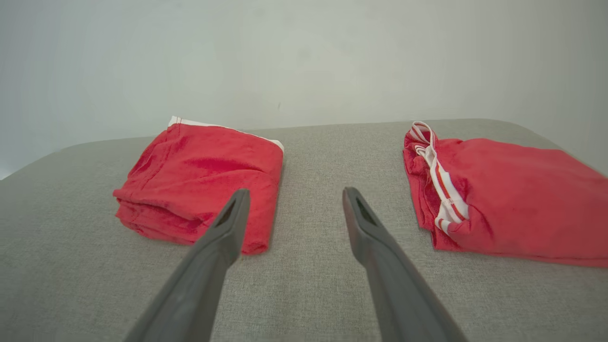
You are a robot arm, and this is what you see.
Prompt: Report the depth value at the spot at pixel (358, 168).
Response: 29.6 cm

Prompt: Please determine whether the spot at pixel (494, 106) is closer to the camera than the spot at pixel (526, 35). True or false?
Response: False

Prompt: Can you tell if the spot at pixel (187, 204) is closer to the camera than the spot at pixel (65, 194)? True or false?
Response: True

Prompt: What's the range from the camera to the spot at pixel (504, 184)?
Response: 19.5 cm

Prompt: Is the spot at pixel (245, 119) less than 100 cm from the camera? True or false?
Response: True

